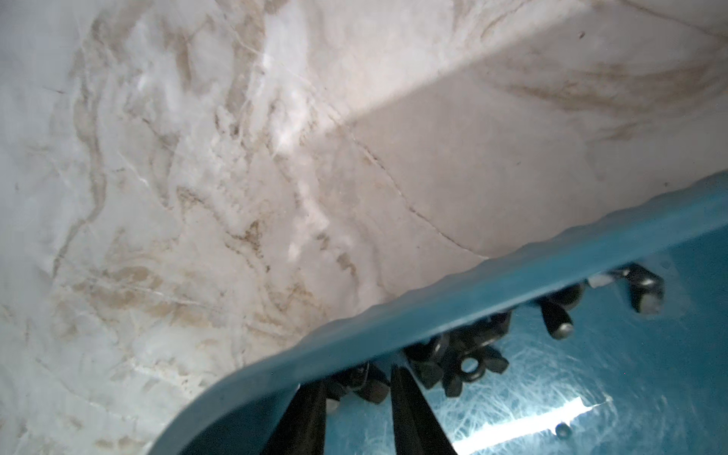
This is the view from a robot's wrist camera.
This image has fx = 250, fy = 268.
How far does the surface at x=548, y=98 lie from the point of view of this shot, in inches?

Roughly 3.9 in.

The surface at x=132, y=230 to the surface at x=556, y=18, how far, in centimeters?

Around 20.0 cm, point to point.

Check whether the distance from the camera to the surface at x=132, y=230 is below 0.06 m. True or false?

False

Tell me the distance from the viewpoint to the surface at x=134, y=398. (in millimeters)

123 mm.

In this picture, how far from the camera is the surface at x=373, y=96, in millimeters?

I'd estimate 107 mm.

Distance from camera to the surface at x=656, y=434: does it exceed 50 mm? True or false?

True

